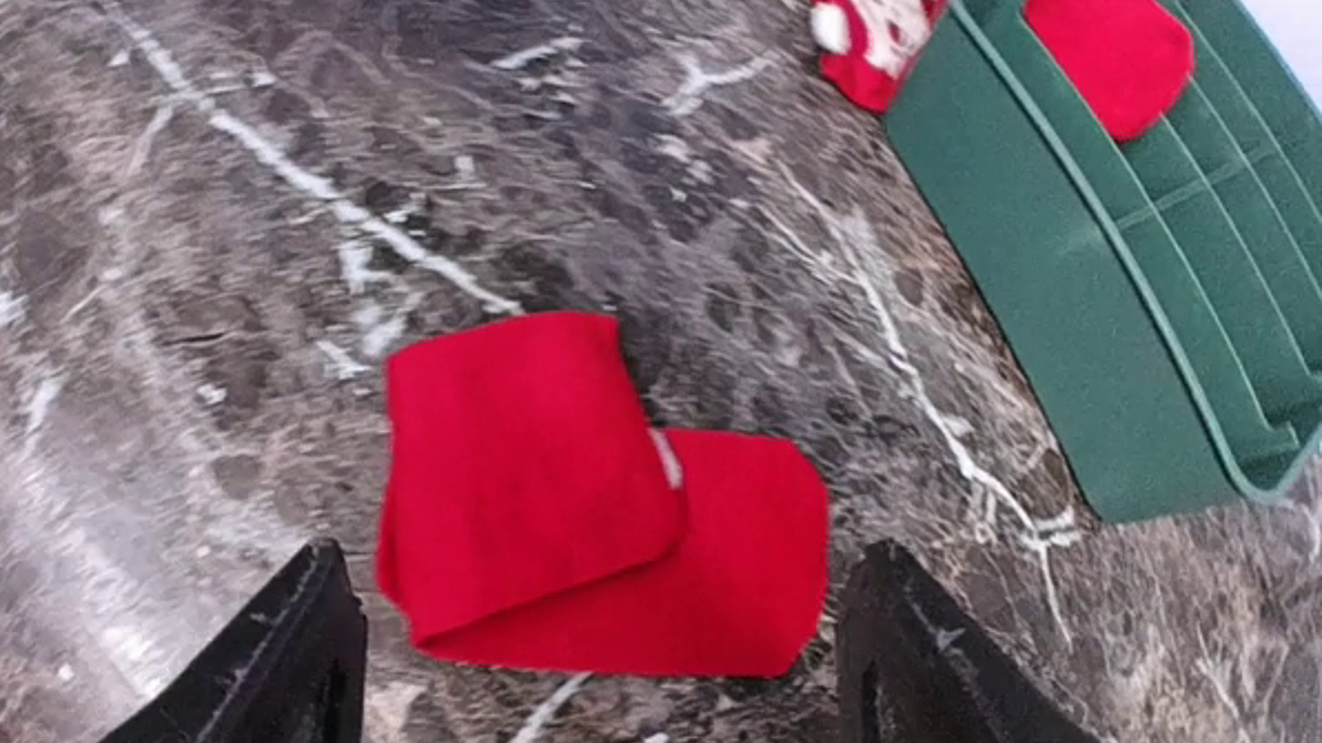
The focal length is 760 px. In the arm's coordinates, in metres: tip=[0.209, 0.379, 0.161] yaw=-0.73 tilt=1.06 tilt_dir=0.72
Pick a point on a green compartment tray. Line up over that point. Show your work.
Green compartment tray: at (1101, 247)
Where the gripper would land: (500, 626)
Offset right in the picture ≈ 0.189 m
Offset up in the picture ≈ 0.108 m
Picture right, in the arm's axes = (cos(yaw), sin(yaw)) = (cos(-0.73), sin(-0.73)) = (0.745, -0.667)
Picture up, in the arm's axes = (-sin(yaw), cos(yaw)) = (0.667, 0.745)
Move = offset right * picture right + offset up * picture up = 0.189 * (0.745, -0.667) + 0.108 * (0.667, 0.745) = (0.213, -0.046) m
Goal = tip + move = (0.209, 0.379) + (0.213, -0.046) = (0.422, 0.333) m
Length of the move = sqrt(0.213^2 + (-0.046)^2) = 0.218 m
Lined up before moving (within 0.02 m)? 0.218 >= 0.02, so no
